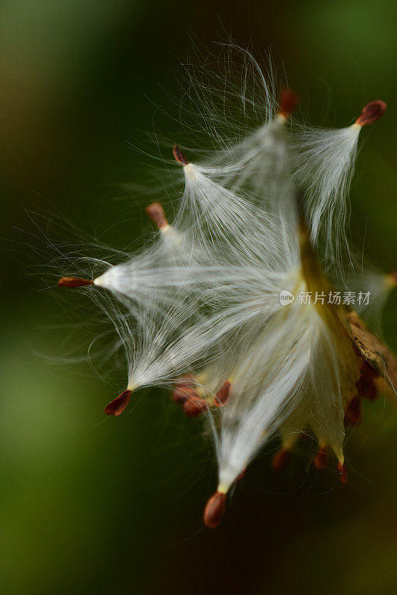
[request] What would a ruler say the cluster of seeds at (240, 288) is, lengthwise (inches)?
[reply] 2.8
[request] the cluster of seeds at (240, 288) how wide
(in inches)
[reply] 2.0
